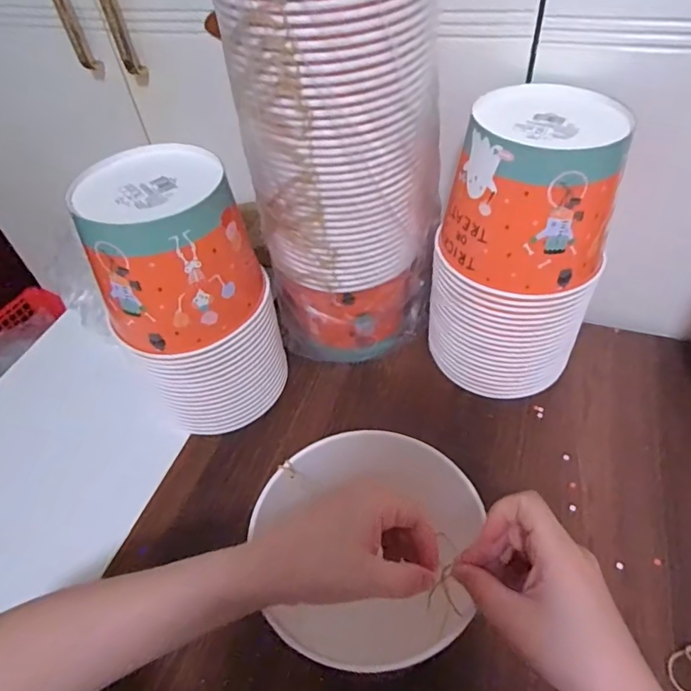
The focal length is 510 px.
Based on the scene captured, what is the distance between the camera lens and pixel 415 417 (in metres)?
0.58

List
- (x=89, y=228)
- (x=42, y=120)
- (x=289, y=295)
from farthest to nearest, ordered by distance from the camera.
(x=42, y=120), (x=289, y=295), (x=89, y=228)

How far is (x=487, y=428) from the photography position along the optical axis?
0.56m

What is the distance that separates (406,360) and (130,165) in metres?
0.36

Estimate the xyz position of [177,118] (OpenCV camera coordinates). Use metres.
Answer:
(-0.219, -0.297, 0.669)

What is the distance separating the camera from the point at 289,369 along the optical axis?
622 millimetres

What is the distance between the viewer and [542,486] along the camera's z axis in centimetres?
50.6

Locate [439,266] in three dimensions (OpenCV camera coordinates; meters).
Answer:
(0.097, -0.082, 0.527)

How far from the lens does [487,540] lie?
0.31 m

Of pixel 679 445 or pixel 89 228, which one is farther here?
pixel 679 445

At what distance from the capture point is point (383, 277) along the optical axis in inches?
20.65

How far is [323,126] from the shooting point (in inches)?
15.58

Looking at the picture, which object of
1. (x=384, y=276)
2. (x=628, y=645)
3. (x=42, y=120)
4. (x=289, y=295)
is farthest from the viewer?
(x=42, y=120)

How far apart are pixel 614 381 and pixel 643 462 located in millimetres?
101

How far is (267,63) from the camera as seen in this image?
369mm

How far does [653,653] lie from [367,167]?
453 millimetres

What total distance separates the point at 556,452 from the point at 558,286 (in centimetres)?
18.0

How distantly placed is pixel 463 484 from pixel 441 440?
0.627ft

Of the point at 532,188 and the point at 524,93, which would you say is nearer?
the point at 532,188

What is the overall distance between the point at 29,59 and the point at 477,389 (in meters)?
0.99

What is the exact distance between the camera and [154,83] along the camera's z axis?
62.6 cm

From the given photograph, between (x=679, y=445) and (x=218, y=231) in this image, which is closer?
(x=218, y=231)

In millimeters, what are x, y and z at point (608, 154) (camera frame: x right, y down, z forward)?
(208, -151, 405)
